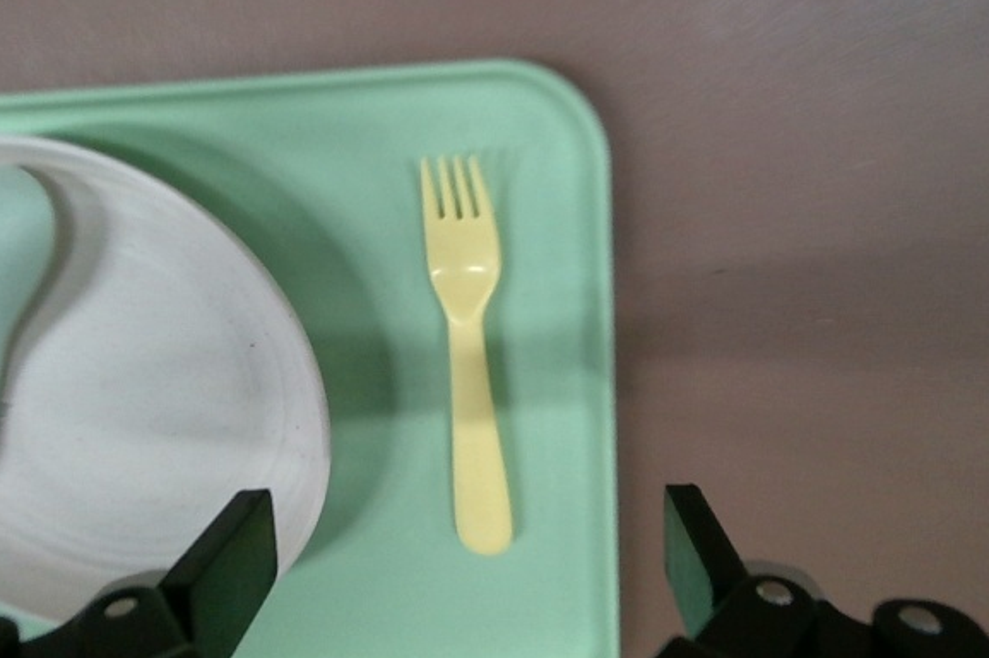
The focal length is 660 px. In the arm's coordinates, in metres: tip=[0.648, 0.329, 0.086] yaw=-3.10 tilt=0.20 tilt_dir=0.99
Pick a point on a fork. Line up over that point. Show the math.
Fork: pixel (466, 337)
Spot straight below the gripper: (508, 355)
Error right in the image: about -0.015 m
Error up in the image: about 0.009 m
Image right, in the arm's axes = (cos(yaw), sin(yaw)) = (cos(-3.10), sin(-3.10)) = (-0.999, -0.042)
Image up, in the arm's axes = (-sin(yaw), cos(yaw)) = (0.042, -0.999)
Move = error right * image right + error up * image up = -0.015 * (-0.999, -0.042) + 0.009 * (0.042, -0.999) = (0.015, -0.008) m
Goal = tip + move = (0.648, 0.329) + (0.015, -0.008) = (0.663, 0.321) m
Distance to move = sqrt(0.015^2 + (-0.008)^2) = 0.017 m
Lined up already (within 0.02 m)? 0.017 < 0.02, so yes
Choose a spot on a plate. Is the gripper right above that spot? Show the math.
Plate: pixel (149, 371)
Spot straight below the gripper: (508, 355)
Error right in the image: about -0.138 m
Error up in the image: about -0.008 m
Image right, in the arm's axes = (cos(yaw), sin(yaw)) = (cos(-3.10), sin(-3.10)) = (-0.999, -0.042)
Image up, in the arm's axes = (-sin(yaw), cos(yaw)) = (0.042, -0.999)
Move = error right * image right + error up * image up = -0.138 * (-0.999, -0.042) + (-0.008) * (0.042, -0.999) = (0.138, 0.014) m
Goal = tip + move = (0.648, 0.329) + (0.138, 0.014) = (0.786, 0.343) m
Distance to move = sqrt(0.138^2 + 0.014^2) = 0.139 m
Lined up (within 0.02 m)? 0.139 >= 0.02, so no
